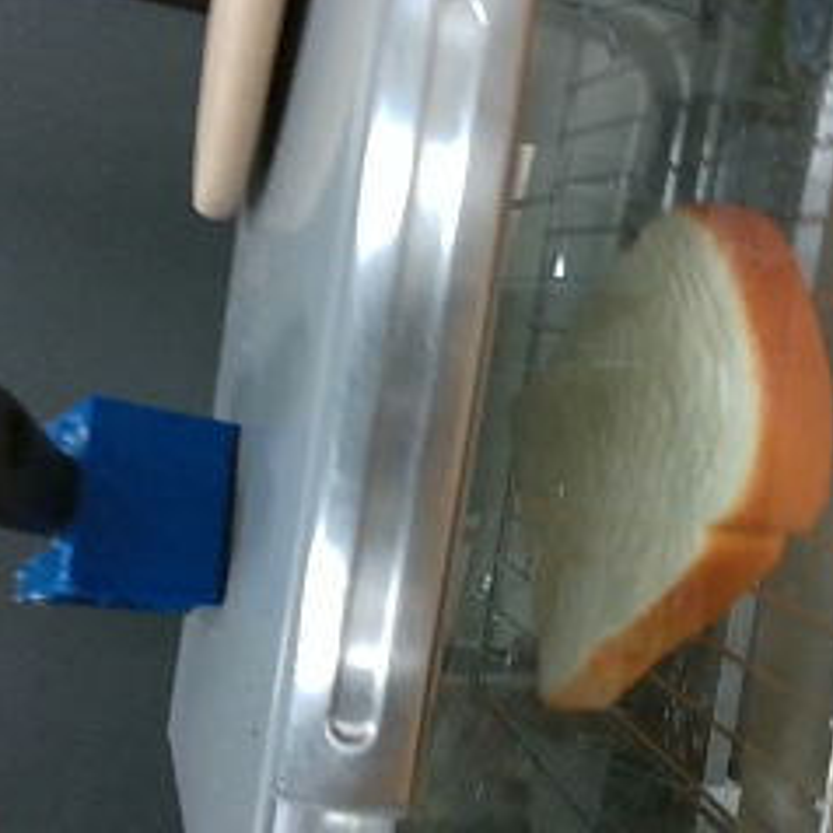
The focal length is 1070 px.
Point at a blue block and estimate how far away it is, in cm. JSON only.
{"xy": [148, 540], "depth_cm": 27.2}
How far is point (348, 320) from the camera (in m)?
0.152
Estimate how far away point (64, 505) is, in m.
0.253
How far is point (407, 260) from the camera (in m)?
0.150
